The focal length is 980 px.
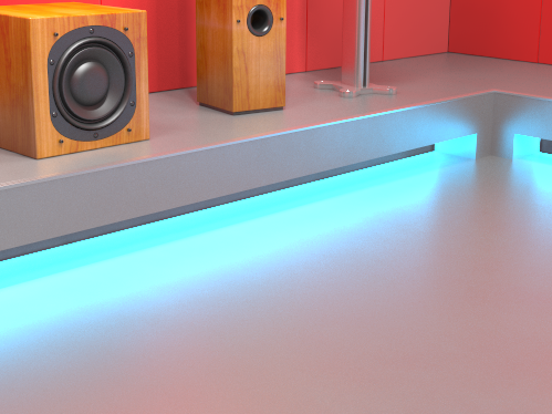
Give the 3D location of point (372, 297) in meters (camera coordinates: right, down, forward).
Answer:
(0.23, 0.21, 2.31)

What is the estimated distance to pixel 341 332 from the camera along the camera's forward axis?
2.11 metres

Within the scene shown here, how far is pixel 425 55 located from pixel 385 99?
123cm

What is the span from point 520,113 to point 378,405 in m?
2.06

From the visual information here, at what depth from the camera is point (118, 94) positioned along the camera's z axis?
2668 mm

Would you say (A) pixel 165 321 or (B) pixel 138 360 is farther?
(A) pixel 165 321

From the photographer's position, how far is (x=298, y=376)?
191 centimetres

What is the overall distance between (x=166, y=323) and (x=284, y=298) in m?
0.30

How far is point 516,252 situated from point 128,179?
1043 mm

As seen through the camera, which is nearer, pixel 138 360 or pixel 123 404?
pixel 123 404

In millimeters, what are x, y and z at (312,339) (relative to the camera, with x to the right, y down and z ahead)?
(78, 278, 2076)

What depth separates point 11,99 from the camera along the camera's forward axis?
2568mm

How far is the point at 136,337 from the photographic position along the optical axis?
82.2 inches

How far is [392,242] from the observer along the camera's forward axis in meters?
2.70

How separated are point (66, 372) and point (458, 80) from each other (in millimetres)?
2409

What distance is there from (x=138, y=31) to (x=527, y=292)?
1.24m

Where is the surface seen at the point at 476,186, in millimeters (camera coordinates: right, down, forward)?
(675, -69, 3277)

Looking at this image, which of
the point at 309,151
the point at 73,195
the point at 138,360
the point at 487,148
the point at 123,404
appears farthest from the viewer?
the point at 487,148

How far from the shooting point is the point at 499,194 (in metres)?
3.18

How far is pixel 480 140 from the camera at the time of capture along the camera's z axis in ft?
12.0

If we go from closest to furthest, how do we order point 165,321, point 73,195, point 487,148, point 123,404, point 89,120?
point 123,404 → point 165,321 → point 73,195 → point 89,120 → point 487,148

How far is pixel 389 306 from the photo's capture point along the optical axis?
7.40 ft

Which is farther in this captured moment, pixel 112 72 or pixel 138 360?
pixel 112 72
